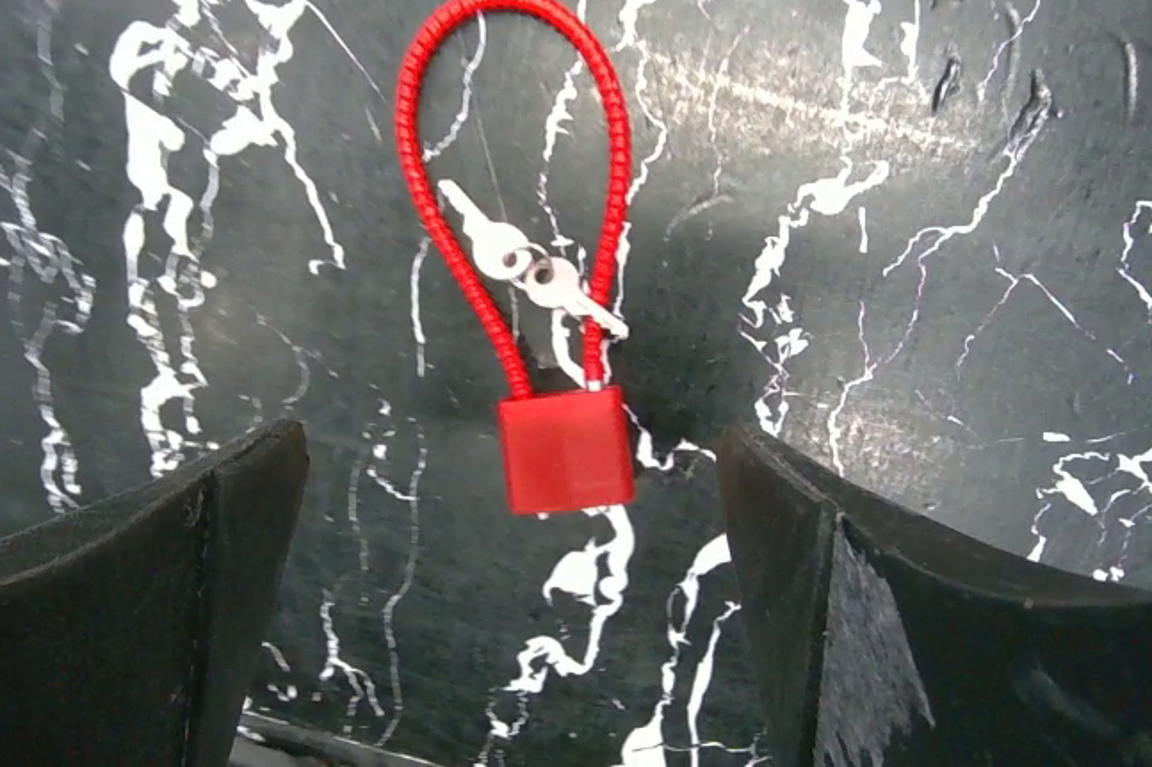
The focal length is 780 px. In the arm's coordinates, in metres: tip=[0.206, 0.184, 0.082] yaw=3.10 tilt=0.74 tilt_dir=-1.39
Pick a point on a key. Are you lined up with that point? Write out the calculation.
Key: pixel (549, 285)
Where the gripper would land if lowered vertically: (567, 370)
Offset right in the picture ≈ -0.004 m
Offset up in the picture ≈ 0.024 m
Picture right, in the arm's axes = (cos(yaw), sin(yaw)) = (cos(3.10), sin(3.10)) = (-0.999, 0.042)
Picture up, in the arm's axes = (-sin(yaw), cos(yaw)) = (-0.042, -0.999)
Move = offset right × picture right + offset up × picture up = -0.004 × (-0.999, 0.042) + 0.024 × (-0.042, -0.999) = (0.003, -0.024) m
Goal = tip + move = (0.206, 0.184) + (0.003, -0.024) = (0.209, 0.160) m
Length of the move = √(0.003² + (-0.024)²) = 0.024 m
Lined up (within 0.02 m)? 0.024 ≥ 0.02, so no
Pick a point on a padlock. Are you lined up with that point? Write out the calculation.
Padlock: pixel (565, 436)
Where the gripper would land if lowered vertically: (567, 370)
Offset right in the picture ≈ 0.003 m
Offset up in the picture ≈ -0.014 m
Picture right, in the arm's axes = (cos(yaw), sin(yaw)) = (cos(3.10), sin(3.10)) = (-0.999, 0.042)
Picture up, in the arm's axes = (-sin(yaw), cos(yaw)) = (-0.042, -0.999)
Move = offset right × picture right + offset up × picture up = 0.003 × (-0.999, 0.042) + (-0.014) × (-0.042, -0.999) = (-0.002, 0.014) m
Goal = tip + move = (0.206, 0.184) + (-0.002, 0.014) = (0.204, 0.198) m
Length of the move = √((-0.002)² + 0.014²) = 0.014 m
Lined up (within 0.02 m)? 0.014 < 0.02, so yes
